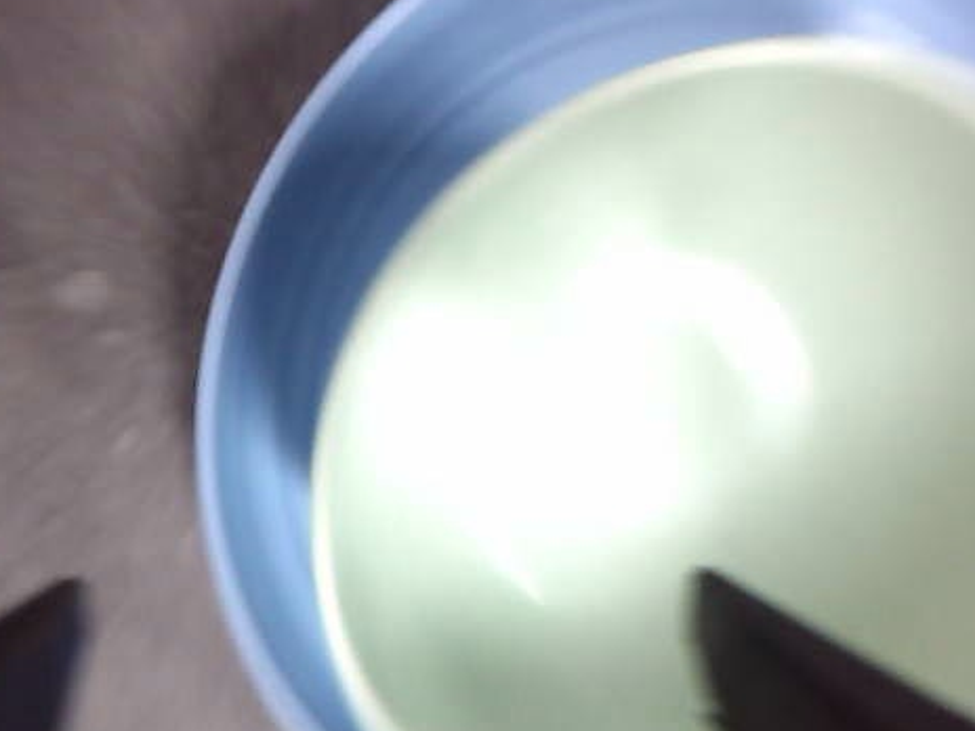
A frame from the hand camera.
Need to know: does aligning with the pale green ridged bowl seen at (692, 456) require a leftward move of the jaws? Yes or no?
no
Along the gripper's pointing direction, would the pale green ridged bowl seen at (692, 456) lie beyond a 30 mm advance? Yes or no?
yes
